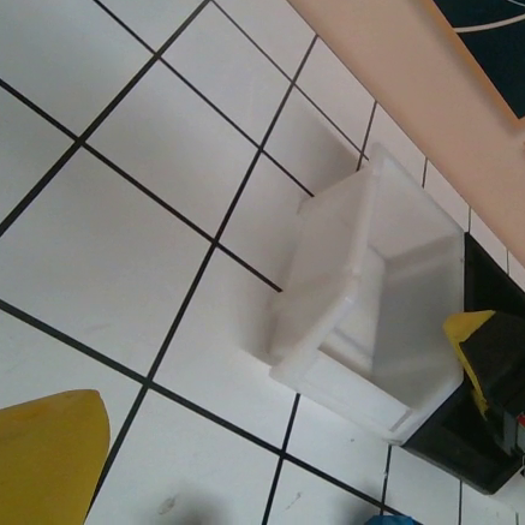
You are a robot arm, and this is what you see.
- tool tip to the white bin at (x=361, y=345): 29.4cm
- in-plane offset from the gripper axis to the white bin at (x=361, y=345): right: 2.4cm and down: 17.4cm
